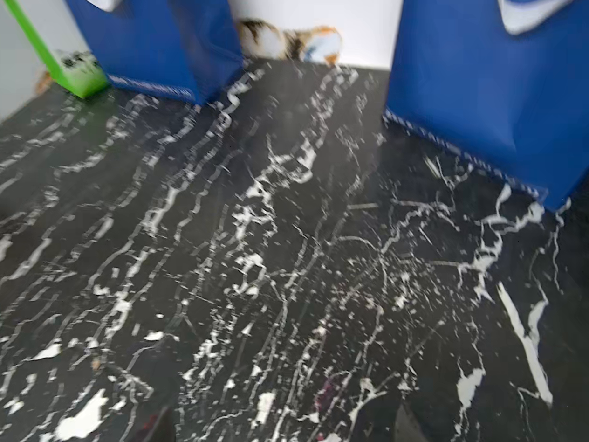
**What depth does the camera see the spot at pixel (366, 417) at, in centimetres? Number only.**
20.6

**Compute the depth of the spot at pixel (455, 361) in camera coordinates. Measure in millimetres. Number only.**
219

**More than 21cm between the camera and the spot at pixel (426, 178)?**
yes

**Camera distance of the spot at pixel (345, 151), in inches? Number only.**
14.0

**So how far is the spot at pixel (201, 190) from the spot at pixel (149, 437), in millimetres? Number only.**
297

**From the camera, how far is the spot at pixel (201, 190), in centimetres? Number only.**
35.1

